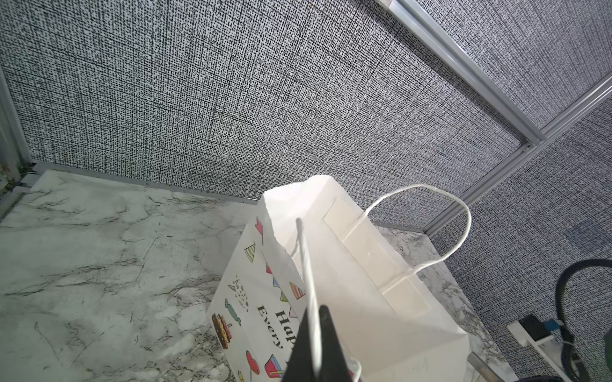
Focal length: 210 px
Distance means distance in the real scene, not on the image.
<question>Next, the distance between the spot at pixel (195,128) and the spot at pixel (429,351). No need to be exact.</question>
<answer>0.49 m</answer>
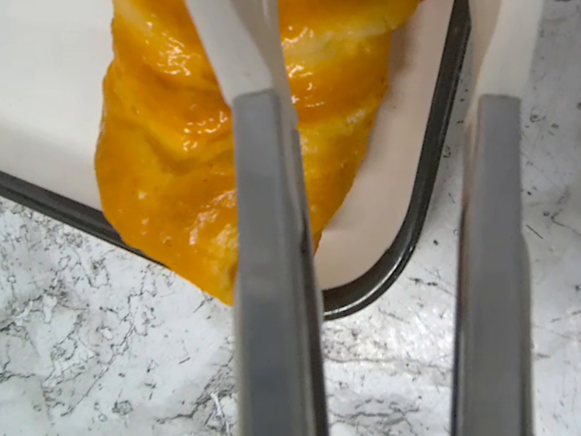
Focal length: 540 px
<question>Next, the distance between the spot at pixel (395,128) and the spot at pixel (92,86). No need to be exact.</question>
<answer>0.13 m</answer>
